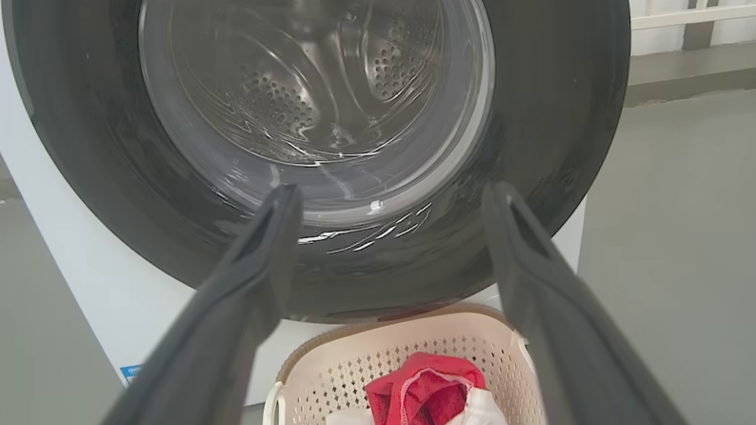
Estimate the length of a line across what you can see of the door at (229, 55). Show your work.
Physical span ≈ 49.1 cm
Edge pixels: (9, 55), (628, 55)
Apparent span = 628 − 9 = 619 px
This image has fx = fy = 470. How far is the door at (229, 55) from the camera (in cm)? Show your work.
Depth = focal length × physical span ÷ apparent span = 470 × 49.1 ÷ 619 = 37.3 cm
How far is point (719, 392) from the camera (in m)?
0.623
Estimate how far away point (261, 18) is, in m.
0.455
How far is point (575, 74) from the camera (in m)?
0.383
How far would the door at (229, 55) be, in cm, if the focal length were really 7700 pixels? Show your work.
Depth = focal length × physical span ÷ apparent span = 7700 × 49.1 ÷ 619 = 610.8 cm
